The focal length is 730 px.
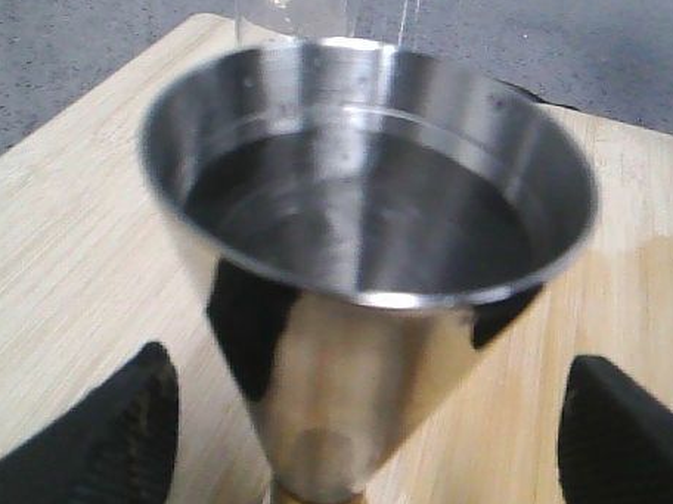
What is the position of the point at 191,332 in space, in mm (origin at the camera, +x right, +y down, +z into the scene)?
(-40, 22, 205)

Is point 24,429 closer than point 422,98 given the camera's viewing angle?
No

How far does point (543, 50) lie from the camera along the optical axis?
0.41 metres

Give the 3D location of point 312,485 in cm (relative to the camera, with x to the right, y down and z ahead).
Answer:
(-0.3, 3.1, 10.2)

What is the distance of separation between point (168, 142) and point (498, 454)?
0.449 ft

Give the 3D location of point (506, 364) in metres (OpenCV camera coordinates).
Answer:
(0.049, 0.032, 0.208)

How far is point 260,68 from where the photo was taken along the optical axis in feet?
0.29

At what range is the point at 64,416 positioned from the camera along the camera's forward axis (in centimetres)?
9.1

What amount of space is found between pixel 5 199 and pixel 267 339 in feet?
0.62

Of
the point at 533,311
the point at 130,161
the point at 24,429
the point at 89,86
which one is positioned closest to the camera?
the point at 24,429

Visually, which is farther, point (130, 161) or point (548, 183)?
point (130, 161)

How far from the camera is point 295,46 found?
88 mm

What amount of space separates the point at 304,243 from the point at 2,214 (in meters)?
0.17

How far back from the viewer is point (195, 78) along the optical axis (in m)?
0.08

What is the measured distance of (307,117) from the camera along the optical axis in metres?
0.09

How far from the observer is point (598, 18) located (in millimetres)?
465

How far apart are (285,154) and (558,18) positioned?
41.6 centimetres

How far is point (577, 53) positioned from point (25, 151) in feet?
1.01

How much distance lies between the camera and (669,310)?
0.23 meters

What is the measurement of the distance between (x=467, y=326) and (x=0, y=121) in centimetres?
27.8

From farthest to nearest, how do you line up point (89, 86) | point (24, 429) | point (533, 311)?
point (89, 86)
point (533, 311)
point (24, 429)

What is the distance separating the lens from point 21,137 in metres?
0.29

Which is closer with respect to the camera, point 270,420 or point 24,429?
point 270,420
